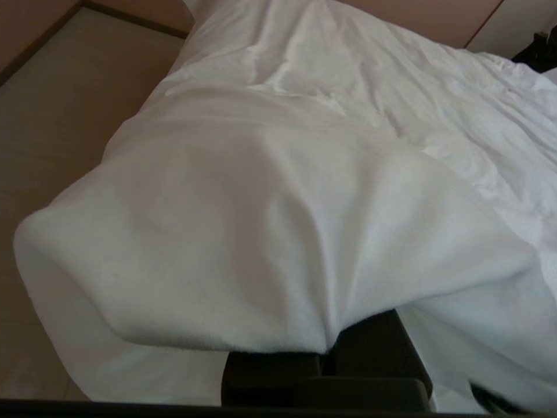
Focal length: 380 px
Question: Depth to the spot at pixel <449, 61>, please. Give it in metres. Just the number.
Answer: 1.522

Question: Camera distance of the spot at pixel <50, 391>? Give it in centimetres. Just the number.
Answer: 79.4

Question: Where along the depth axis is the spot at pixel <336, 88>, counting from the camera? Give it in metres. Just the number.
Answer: 0.877

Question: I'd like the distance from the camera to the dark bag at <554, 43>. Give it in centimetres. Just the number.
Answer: 202.2

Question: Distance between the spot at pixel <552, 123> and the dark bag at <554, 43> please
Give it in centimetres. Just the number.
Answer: 101.4

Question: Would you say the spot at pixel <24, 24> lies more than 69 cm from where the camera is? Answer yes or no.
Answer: yes

